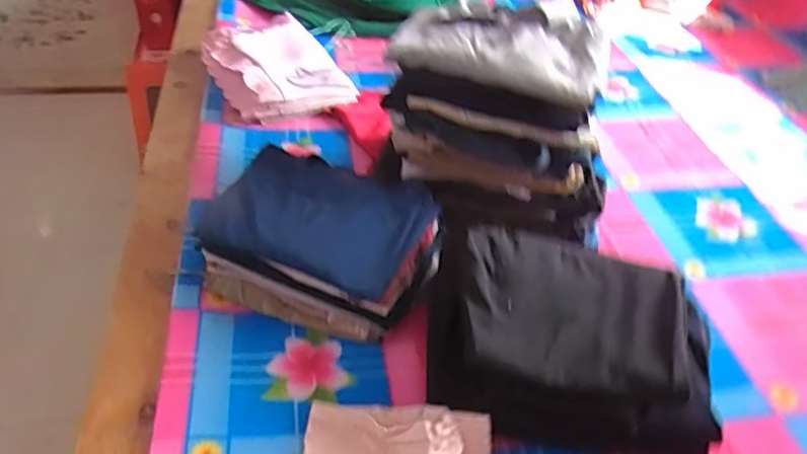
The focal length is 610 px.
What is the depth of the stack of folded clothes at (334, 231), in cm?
90.5
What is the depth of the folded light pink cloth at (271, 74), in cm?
130.0
